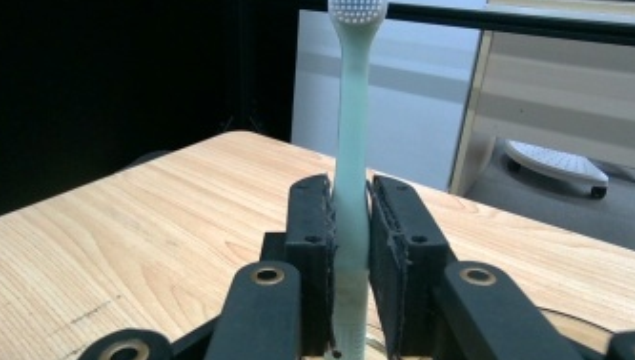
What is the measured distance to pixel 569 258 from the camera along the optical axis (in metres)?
0.30

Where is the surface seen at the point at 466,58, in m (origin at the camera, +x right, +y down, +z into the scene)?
(0.446, -0.367, 1.250)

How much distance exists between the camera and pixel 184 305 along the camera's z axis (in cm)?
23.9

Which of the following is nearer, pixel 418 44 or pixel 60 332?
pixel 60 332

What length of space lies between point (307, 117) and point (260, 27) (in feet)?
1.29

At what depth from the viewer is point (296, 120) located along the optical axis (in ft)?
5.47

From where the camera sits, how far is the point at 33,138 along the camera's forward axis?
1190mm

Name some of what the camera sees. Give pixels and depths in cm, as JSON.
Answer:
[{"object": "pale green toothbrush", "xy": [353, 71], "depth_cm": 10.1}]

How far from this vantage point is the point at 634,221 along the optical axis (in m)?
1.46

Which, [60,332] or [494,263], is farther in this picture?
[494,263]

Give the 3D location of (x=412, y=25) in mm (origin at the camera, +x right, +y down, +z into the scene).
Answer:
(297, -482, 1300)

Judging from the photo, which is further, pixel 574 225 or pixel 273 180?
pixel 574 225

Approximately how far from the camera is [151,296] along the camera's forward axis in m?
0.24

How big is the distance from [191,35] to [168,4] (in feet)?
0.43

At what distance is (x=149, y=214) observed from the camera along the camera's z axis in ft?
1.08

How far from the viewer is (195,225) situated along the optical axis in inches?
12.49

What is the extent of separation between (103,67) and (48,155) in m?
0.32

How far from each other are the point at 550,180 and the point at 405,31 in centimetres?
94.5
